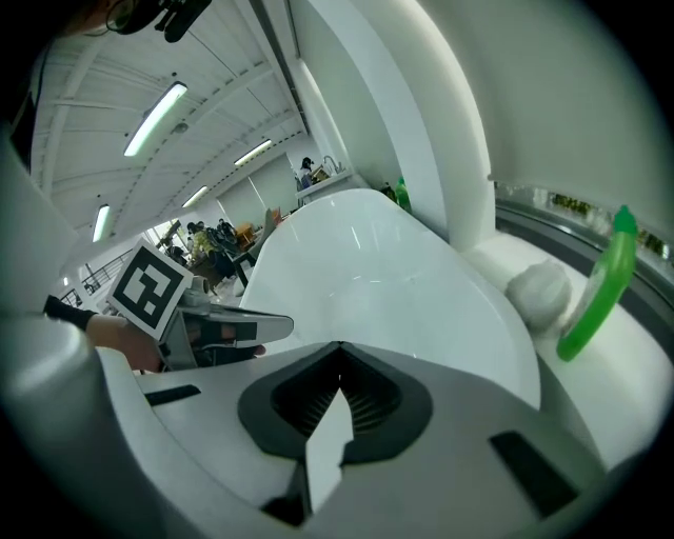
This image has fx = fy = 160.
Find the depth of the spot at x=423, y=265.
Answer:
411 mm
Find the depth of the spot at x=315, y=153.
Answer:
3822 mm
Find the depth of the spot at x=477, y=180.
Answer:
304 mm
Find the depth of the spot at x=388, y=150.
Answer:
751 mm
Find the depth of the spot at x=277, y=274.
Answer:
727 mm
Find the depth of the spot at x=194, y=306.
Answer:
127 mm
